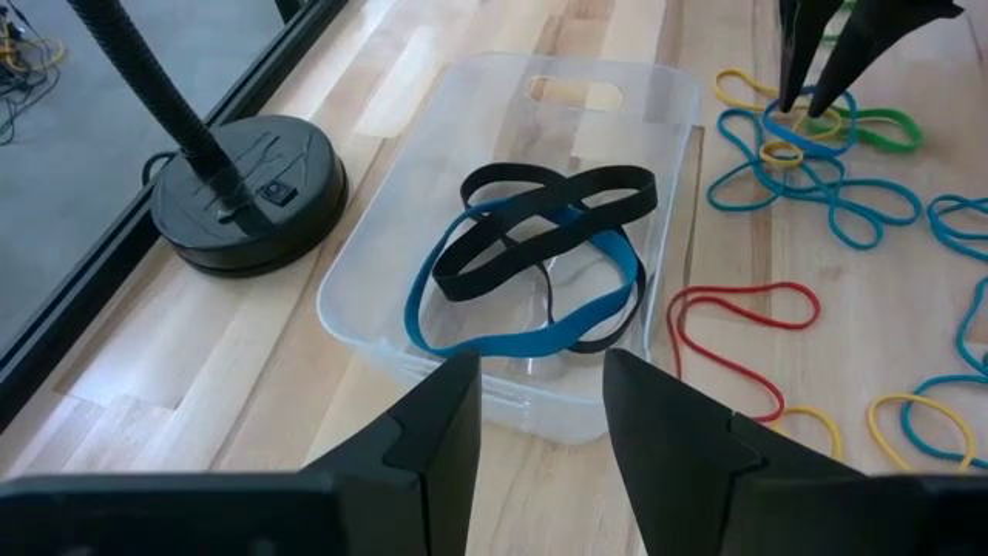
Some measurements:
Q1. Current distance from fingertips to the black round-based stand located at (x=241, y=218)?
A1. about 27.3 cm

